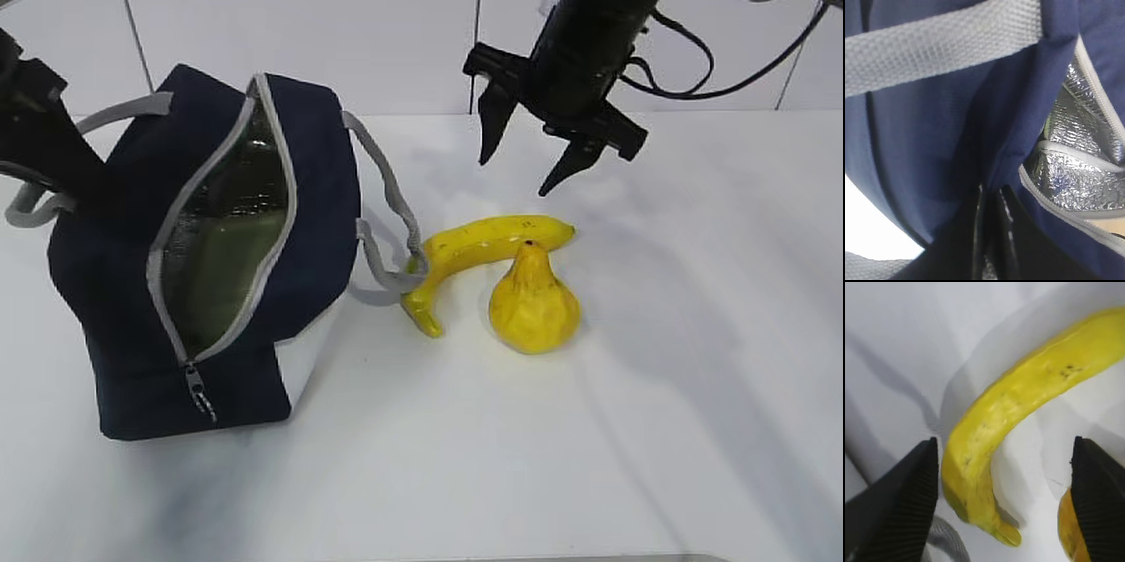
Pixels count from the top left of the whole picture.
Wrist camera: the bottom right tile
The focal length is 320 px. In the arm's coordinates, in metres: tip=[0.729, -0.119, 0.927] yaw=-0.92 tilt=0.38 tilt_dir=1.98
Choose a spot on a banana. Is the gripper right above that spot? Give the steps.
Banana: pixel (1038, 387)
Going straight down, the gripper lands at: (1047, 396)
Gap right in the image ≈ -0.005 m
Gap up in the image ≈ 0.005 m
Image right, in the arm's axes = (cos(yaw), sin(yaw)) = (cos(-0.92), sin(-0.92)) = (0.606, -0.796)
Image up, in the arm's axes = (-sin(yaw), cos(yaw)) = (0.796, 0.606)
Move = gap right * image right + gap up * image up = -0.005 * (0.606, -0.796) + 0.005 * (0.796, 0.606) = (0.001, 0.007) m
Target = tip + move = (0.729, -0.119) + (0.001, 0.007) = (0.730, -0.112) m
Distance to move = sqrt(0.001^2 + 0.007^2) = 0.007 m
Lined up (within 0.02 m)? 0.007 < 0.02, so yes
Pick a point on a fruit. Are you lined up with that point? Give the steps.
Fruit: pixel (1067, 529)
Going straight down, the gripper lands at: (1047, 396)
Gap right in the image ≈ 0.020 m
Gap up in the image ≈ -0.076 m
Image right, in the arm's axes = (cos(yaw), sin(yaw)) = (cos(-0.92), sin(-0.92)) = (0.606, -0.796)
Image up, in the arm's axes = (-sin(yaw), cos(yaw)) = (0.796, 0.606)
Move = gap right * image right + gap up * image up = 0.020 * (0.606, -0.796) + (-0.076) * (0.796, 0.606) = (-0.048, -0.062) m
Target = tip + move = (0.729, -0.119) + (-0.048, -0.062) = (0.681, -0.181) m
Distance to move = sqrt((-0.048)^2 + (-0.062)^2) = 0.078 m
Lined up (within 0.02 m)? 0.078 >= 0.02, so no
